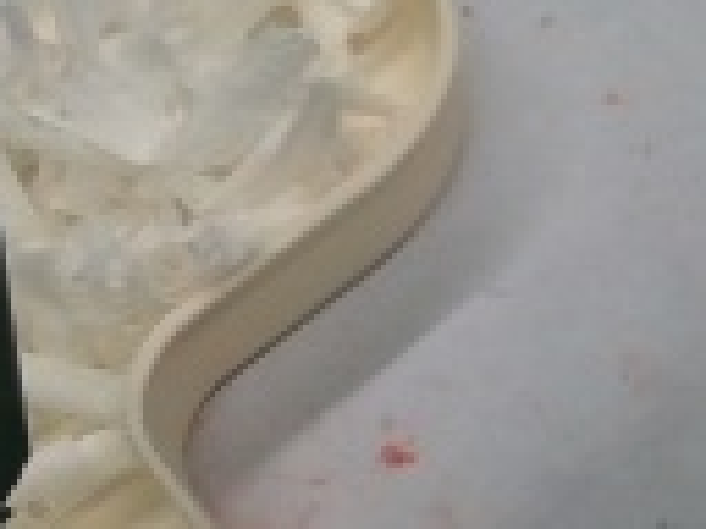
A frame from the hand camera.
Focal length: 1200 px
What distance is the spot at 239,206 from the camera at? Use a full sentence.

The depth of the spot at 239,206 is 161 mm.

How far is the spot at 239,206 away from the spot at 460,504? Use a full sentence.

Going straight from the spot at 239,206 to the spot at 460,504 covers 49 mm.

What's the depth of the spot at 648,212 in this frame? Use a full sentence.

The range from the camera to the spot at 648,212 is 169 mm.

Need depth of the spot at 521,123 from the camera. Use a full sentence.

The camera sees the spot at 521,123 at a depth of 184 mm.

